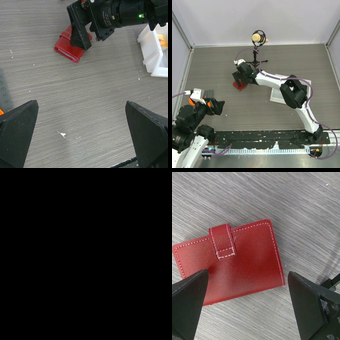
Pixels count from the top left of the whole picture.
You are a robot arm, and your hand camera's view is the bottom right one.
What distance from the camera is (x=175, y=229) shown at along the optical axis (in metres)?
0.170

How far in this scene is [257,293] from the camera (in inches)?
7.20

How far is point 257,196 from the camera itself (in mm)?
168

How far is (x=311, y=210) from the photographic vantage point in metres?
0.172

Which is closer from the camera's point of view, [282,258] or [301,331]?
[301,331]

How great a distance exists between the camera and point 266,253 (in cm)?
15.5

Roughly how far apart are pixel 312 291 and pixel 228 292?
9.6 cm

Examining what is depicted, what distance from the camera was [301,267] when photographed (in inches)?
7.09

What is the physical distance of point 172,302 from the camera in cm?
8.2

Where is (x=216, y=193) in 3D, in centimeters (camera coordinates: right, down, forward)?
(-4.3, -6.9, 16.6)

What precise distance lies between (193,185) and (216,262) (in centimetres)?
9.0

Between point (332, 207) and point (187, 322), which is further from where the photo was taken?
point (332, 207)

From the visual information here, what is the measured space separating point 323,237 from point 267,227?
0.231 feet

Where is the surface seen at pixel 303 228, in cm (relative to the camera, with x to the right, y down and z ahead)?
(5.4, -3.1, 17.4)

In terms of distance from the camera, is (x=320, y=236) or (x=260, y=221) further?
(x=320, y=236)

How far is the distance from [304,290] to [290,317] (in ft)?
0.325

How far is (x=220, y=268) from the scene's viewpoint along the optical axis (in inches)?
6.13

